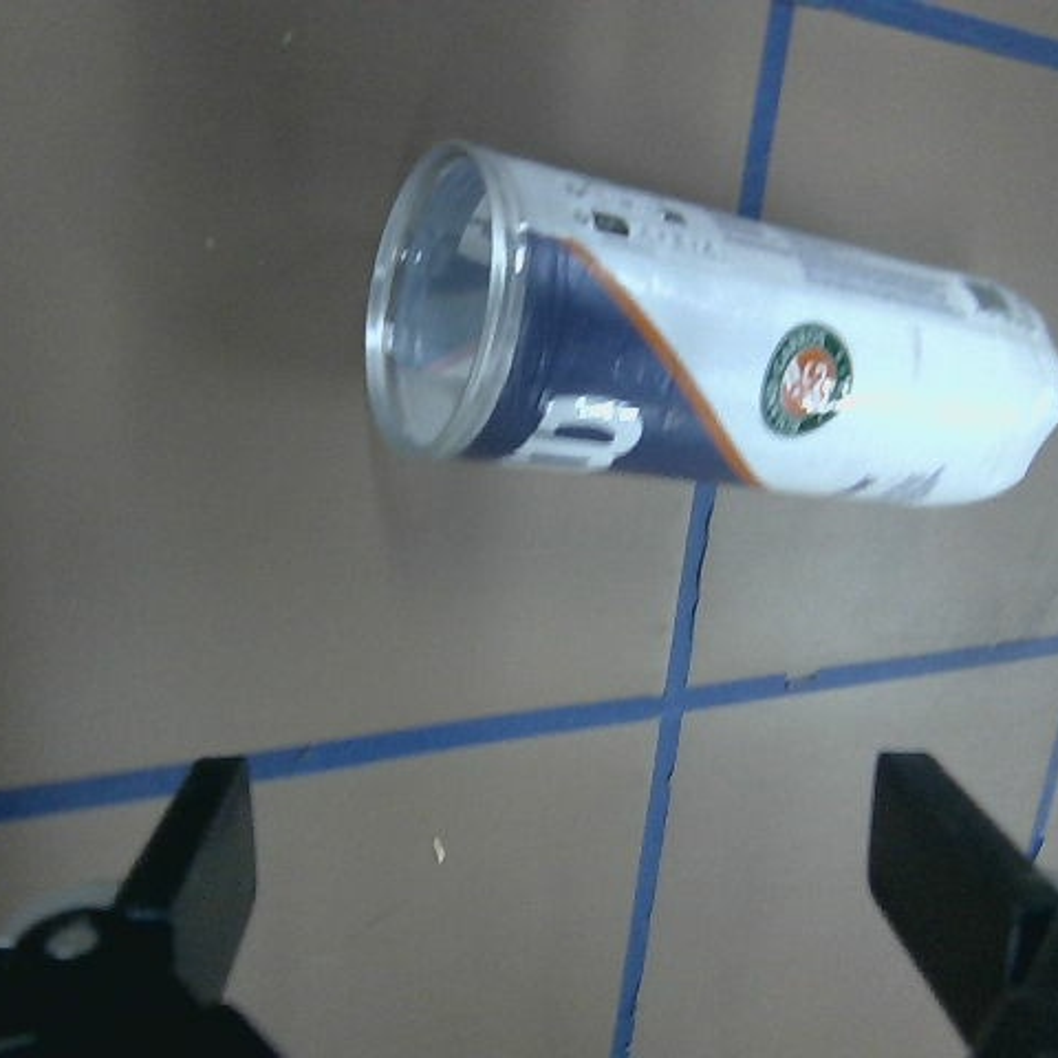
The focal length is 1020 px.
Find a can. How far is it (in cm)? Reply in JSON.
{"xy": [567, 320], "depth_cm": 23.7}
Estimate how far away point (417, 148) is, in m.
0.291
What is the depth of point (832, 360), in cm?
27.2
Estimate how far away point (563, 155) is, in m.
0.313
